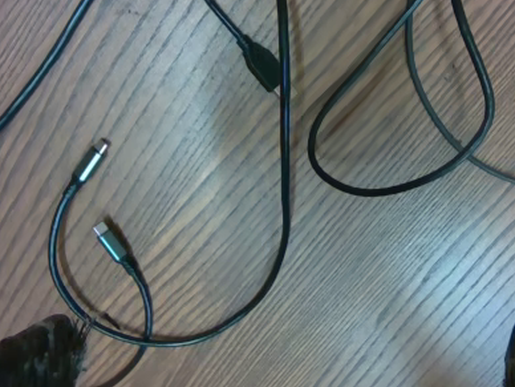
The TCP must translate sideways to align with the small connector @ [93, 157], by five inches to the left.
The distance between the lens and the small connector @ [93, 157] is eleven inches.
